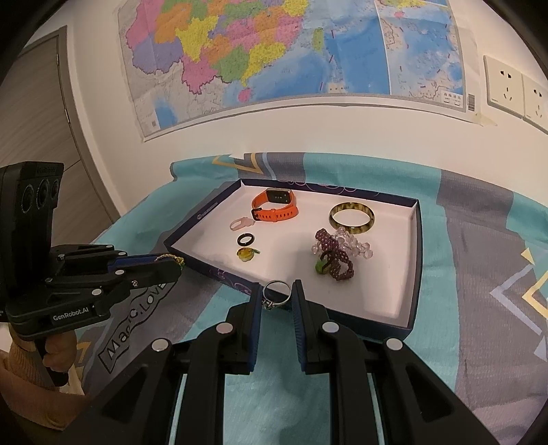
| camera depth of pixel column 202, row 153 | 51.5 cm. |
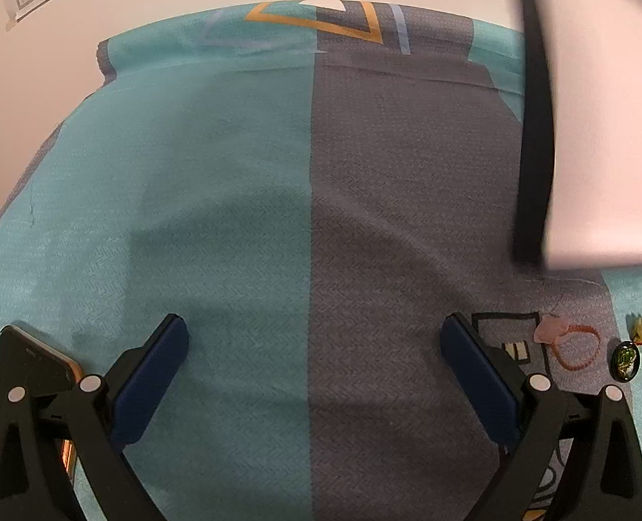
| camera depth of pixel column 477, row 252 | 13.1 cm. |
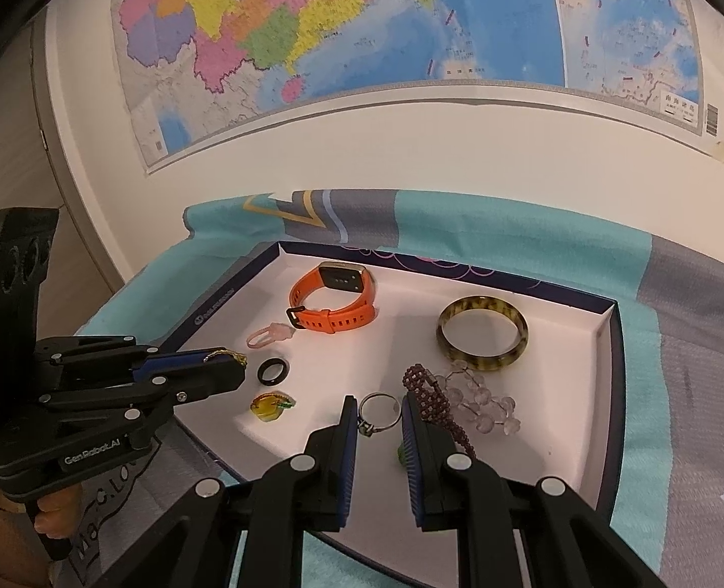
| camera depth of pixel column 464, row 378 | 15.7 cm. |
